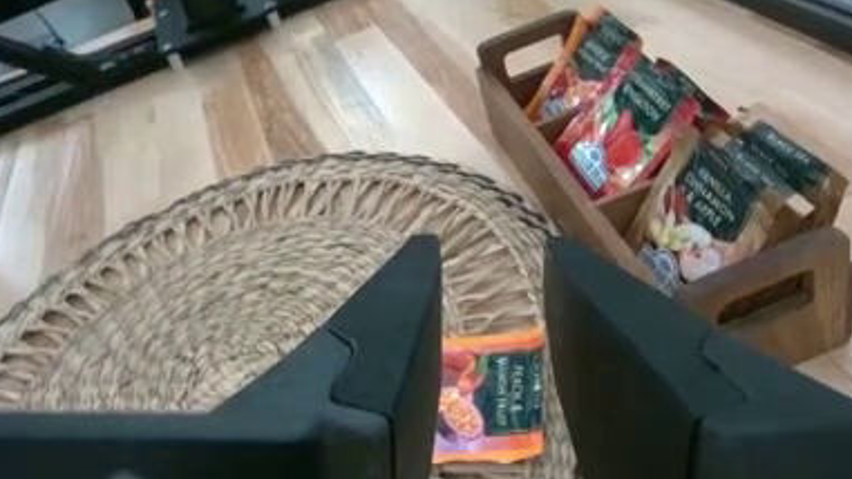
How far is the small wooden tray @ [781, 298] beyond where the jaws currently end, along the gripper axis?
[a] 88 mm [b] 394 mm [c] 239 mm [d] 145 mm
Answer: d
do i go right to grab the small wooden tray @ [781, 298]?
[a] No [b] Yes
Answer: b
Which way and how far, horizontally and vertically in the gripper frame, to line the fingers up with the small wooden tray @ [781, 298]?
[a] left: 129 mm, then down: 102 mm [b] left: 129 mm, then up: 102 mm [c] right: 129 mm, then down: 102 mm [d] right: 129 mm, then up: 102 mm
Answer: c
